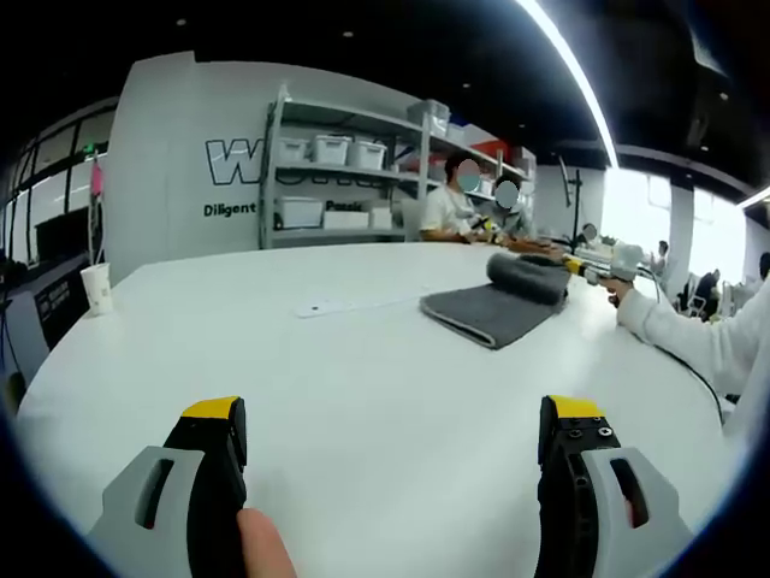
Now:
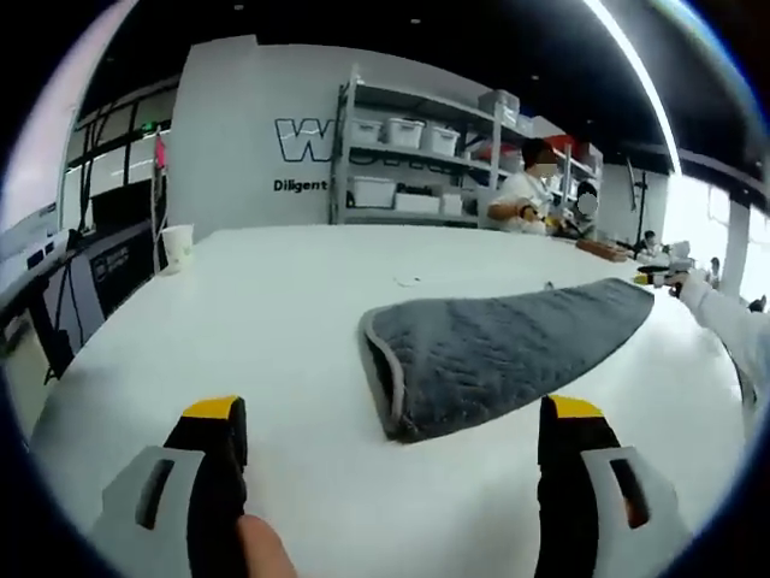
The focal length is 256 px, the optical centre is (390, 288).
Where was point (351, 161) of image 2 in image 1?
[279, 182]
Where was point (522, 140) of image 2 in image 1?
[452, 149]
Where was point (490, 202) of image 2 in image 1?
[417, 215]
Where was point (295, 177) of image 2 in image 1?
[224, 201]
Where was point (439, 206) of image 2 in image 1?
[368, 221]
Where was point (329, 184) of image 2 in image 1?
[257, 207]
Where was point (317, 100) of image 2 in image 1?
[247, 119]
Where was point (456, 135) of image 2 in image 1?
[383, 148]
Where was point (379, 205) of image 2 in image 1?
[307, 224]
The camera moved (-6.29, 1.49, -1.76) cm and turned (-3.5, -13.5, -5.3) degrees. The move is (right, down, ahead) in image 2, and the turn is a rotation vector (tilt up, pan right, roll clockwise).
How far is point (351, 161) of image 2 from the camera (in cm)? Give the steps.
Same point in image 1: (279, 182)
Lens distortion: too large to triangulate
Depth ≈ 234.4 cm
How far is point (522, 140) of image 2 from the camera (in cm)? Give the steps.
Same point in image 1: (452, 149)
Lens distortion: too large to triangulate
Depth ≈ 242.4 cm
